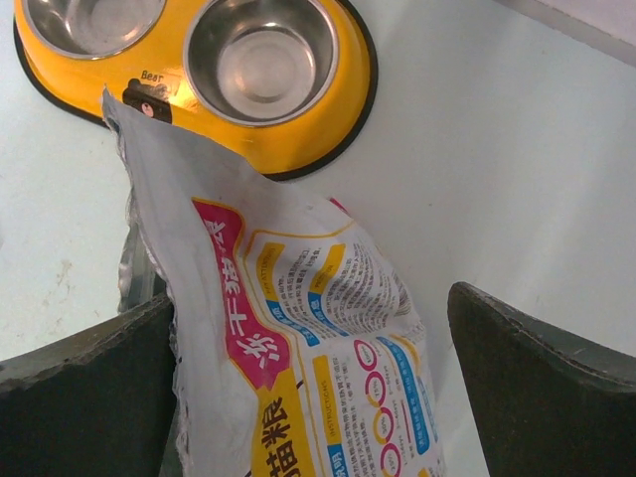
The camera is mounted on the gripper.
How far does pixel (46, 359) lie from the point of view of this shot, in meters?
That's 0.083 m.
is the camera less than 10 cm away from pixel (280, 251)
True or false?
False.
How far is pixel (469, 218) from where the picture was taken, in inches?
15.8 in from the camera.
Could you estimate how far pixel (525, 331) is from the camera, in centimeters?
9.6 cm or so.
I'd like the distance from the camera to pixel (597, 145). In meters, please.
Pixel (597, 145) sits about 0.404 m away.
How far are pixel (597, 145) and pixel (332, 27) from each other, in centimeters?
That's roughly 27.5 cm.
